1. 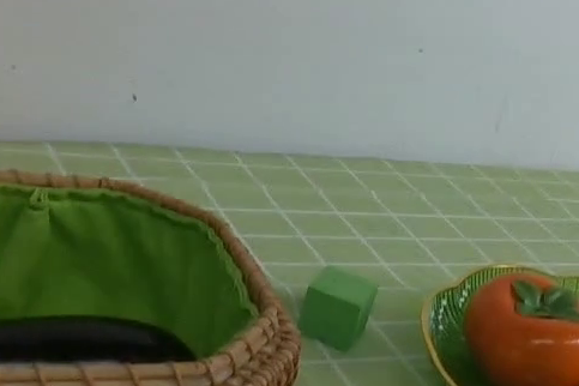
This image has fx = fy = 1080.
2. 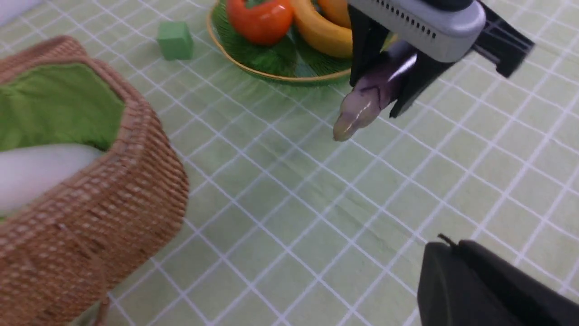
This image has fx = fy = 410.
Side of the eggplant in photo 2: right.
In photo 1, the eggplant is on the left.
